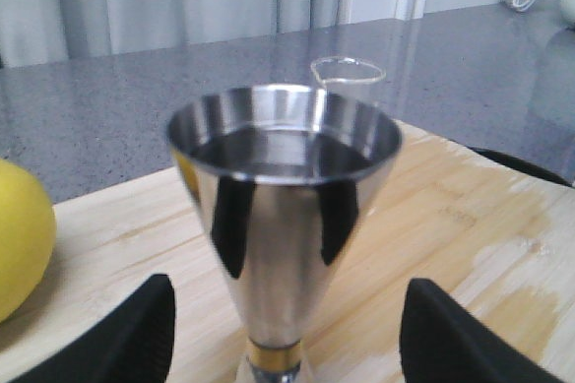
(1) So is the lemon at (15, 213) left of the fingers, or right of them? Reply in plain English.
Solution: To reach the lemon at (15, 213), the hand has to go left.
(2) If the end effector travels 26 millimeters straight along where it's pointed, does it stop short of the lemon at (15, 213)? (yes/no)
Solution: Yes.
